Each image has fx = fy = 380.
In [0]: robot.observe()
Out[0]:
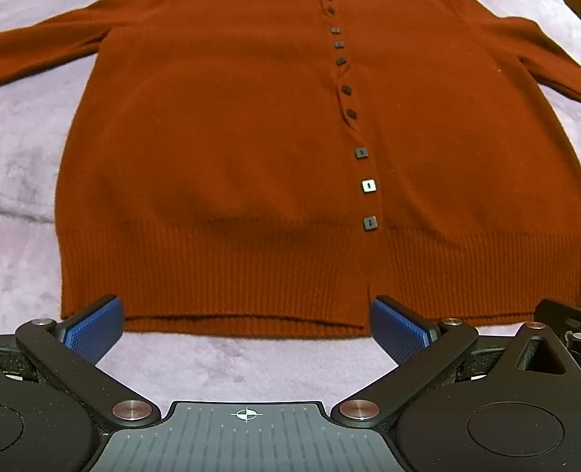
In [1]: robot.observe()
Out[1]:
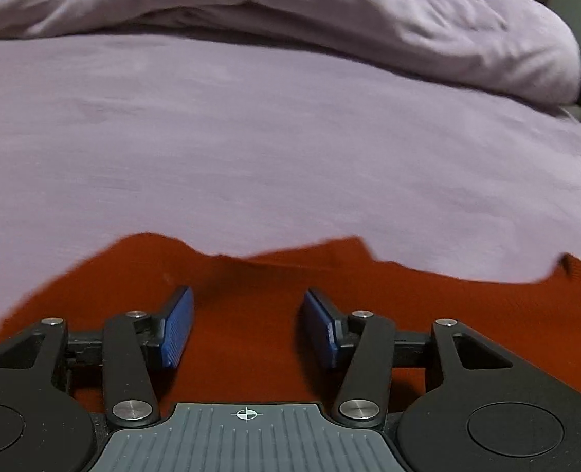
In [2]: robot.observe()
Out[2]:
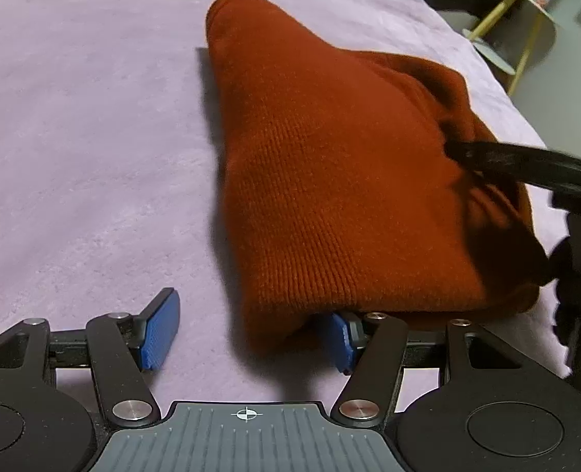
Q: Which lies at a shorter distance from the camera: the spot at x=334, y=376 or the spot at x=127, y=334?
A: spot at x=127, y=334
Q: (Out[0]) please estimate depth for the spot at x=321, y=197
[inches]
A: 10.7
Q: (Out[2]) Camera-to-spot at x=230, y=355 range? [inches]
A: 6.0
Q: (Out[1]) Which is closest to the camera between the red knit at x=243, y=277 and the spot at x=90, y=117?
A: red knit at x=243, y=277
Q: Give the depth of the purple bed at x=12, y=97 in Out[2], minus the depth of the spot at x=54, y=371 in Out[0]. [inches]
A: 4.7
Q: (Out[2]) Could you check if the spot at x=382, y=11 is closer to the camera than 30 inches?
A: yep
